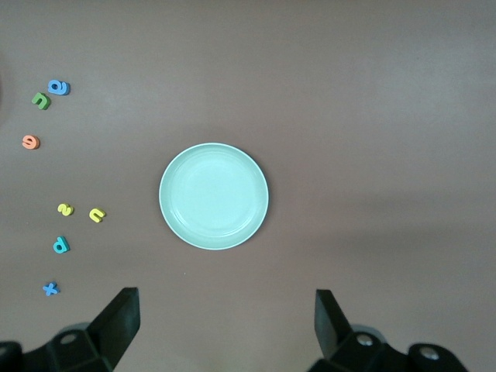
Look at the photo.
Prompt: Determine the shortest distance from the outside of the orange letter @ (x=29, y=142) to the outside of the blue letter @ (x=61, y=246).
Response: 6.8 inches

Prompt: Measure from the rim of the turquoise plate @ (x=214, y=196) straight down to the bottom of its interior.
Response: 0.8 inches

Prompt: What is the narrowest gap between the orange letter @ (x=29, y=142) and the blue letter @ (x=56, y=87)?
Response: 3.4 inches

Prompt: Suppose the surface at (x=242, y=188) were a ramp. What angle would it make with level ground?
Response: 2 deg

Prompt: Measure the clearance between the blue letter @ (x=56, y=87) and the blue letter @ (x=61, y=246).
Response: 10.6 inches

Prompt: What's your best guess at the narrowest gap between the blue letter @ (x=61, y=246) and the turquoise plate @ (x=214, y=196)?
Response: 8.4 inches

